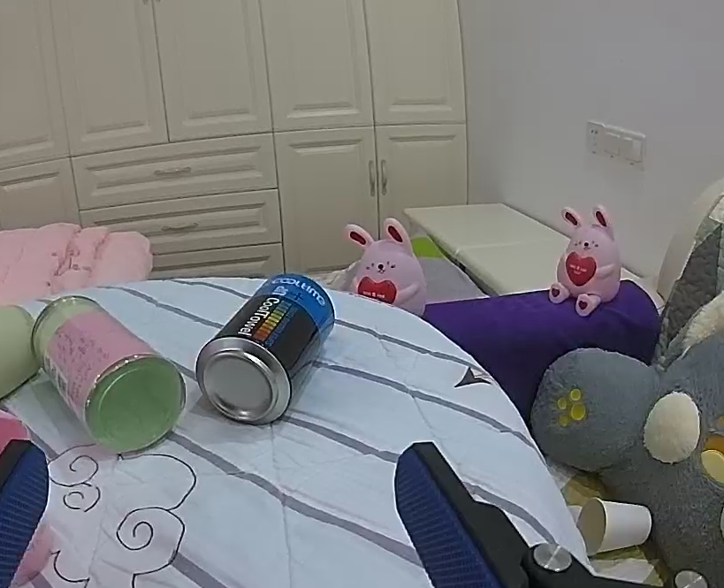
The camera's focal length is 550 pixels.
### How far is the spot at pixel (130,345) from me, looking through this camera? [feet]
Close to 1.0 feet.

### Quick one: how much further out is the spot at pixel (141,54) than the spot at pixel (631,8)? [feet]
Close to 2.3 feet.

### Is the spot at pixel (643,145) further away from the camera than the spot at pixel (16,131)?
no

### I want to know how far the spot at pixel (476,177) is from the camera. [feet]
About 7.0 feet from the camera.

